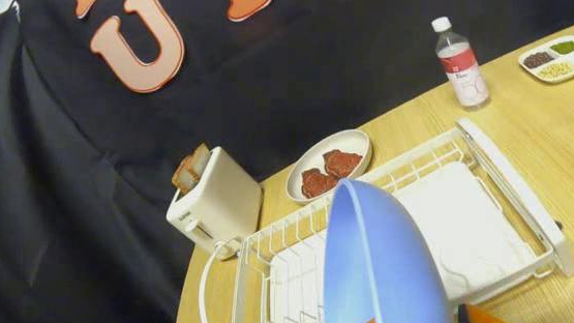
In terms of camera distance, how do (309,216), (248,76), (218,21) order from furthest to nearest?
(248,76) → (218,21) → (309,216)

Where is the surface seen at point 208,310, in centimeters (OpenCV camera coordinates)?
(-18.6, 32.1, 61.0)

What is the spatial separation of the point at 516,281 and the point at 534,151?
0.249m

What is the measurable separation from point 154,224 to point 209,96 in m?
0.481

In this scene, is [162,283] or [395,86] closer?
[395,86]

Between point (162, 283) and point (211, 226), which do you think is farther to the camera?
point (162, 283)

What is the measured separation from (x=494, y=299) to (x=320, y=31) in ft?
2.266

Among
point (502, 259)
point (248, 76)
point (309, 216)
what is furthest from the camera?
point (248, 76)

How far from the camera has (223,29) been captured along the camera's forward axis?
753mm

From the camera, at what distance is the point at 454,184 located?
437 mm

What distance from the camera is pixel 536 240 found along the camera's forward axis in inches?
11.12

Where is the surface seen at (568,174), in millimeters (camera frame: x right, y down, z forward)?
(341, 17, 312)

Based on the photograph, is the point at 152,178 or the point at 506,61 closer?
the point at 506,61

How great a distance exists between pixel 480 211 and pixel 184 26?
78.7 centimetres

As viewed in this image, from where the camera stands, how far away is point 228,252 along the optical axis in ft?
2.185

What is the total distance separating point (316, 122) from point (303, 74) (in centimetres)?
15.2

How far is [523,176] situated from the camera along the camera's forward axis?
1.189 ft

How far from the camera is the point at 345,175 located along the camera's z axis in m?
0.621

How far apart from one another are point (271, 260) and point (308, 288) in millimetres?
123

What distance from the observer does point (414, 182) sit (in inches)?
19.56

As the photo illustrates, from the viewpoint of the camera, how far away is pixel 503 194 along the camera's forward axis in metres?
0.365

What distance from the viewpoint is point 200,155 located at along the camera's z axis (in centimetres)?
70.9

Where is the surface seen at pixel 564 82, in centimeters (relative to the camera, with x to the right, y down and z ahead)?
(47.5, -17.6, 43.9)
